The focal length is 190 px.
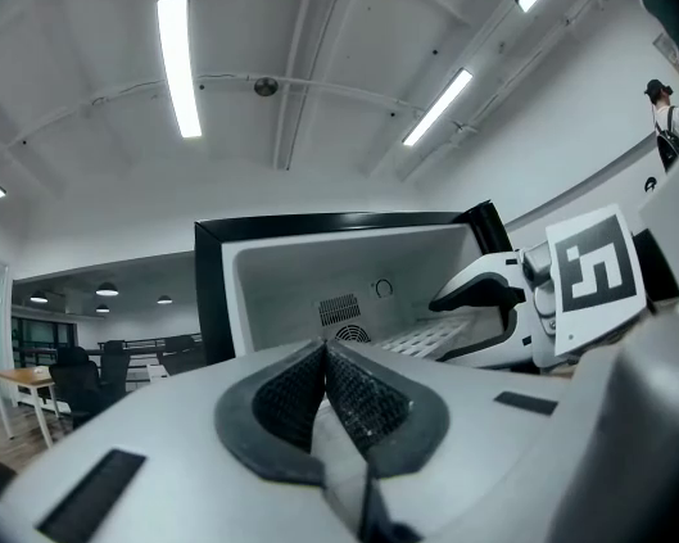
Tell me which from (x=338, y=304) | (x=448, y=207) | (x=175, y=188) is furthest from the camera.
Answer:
(x=448, y=207)

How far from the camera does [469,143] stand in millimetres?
2525

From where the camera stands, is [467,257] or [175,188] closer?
[467,257]

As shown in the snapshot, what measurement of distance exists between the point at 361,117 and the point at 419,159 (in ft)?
4.748

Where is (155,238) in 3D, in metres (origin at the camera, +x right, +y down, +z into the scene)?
(-2.373, -0.371, 1.860)

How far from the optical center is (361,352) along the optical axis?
0.098 m

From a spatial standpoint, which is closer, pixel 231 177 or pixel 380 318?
pixel 380 318

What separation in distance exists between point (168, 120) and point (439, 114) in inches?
127.43

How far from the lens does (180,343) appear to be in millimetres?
1479

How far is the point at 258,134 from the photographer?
2.108 metres

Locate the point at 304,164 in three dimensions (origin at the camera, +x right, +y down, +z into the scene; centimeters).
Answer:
(-55.4, -175.5, 285.2)

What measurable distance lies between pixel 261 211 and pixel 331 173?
1399 mm

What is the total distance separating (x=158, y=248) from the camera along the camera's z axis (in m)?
1.867

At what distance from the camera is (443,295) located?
205 mm

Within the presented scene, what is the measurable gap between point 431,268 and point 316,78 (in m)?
2.271

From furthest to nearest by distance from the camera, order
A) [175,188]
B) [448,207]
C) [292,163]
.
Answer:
1. [448,207]
2. [292,163]
3. [175,188]

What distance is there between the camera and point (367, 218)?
8.03 inches

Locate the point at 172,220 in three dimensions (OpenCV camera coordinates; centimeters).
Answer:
(-220.6, -63.2, 197.0)

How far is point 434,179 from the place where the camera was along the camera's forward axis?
331.8cm

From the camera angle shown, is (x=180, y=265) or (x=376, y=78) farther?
(x=180, y=265)

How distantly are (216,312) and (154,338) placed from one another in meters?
4.255

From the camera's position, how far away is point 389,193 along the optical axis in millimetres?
3468

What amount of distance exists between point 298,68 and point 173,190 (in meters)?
2.262
